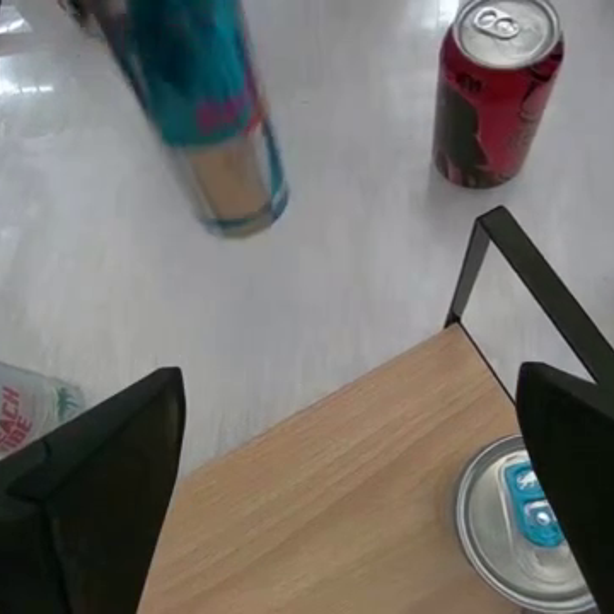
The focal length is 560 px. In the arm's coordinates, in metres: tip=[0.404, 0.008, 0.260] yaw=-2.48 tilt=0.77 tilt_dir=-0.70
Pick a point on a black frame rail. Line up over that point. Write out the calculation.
Black frame rail: at (497, 231)
Where the gripper would land: (393, 486)
Offset right in the image ~ 0.047 m
Offset up in the image ~ 0.077 m
Image right, in the arm's axes = (cos(yaw), sin(yaw)) = (cos(-2.48), sin(-2.48)) = (-0.789, -0.614)
Image up, in the arm's axes = (-sin(yaw), cos(yaw)) = (0.614, -0.789)
Move = offset right * image right + offset up * image up = 0.047 * (-0.789, -0.614) + 0.077 * (0.614, -0.789) = (0.010, -0.090) m
Target = tip + move = (0.404, 0.008) + (0.010, -0.090) = (0.414, -0.082) m
Distance to move = sqrt(0.010**2 + (-0.090)**2) = 0.091 m
Already lined up (within 0.02 m)? 0.091 >= 0.02, so no
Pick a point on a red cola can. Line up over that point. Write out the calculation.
Red cola can: at (500, 53)
Where the gripper would land: (393, 486)
Offset right in the image ~ 0.072 m
Offset up in the image ~ 0.203 m
Image right, in the arm's axes = (cos(yaw), sin(yaw)) = (cos(-2.48), sin(-2.48)) = (-0.789, -0.614)
Image up, in the arm's axes = (-sin(yaw), cos(yaw)) = (0.614, -0.789)
Move = offset right * image right + offset up * image up = 0.072 * (-0.789, -0.614) + 0.203 * (0.614, -0.789) = (0.068, -0.204) m
Target = tip + move = (0.404, 0.008) + (0.068, -0.204) = (0.472, -0.196) m
Distance to move = sqrt(0.068**2 + (-0.204)**2) = 0.215 m
Already lined up (within 0.02 m)? 0.215 >= 0.02, so no
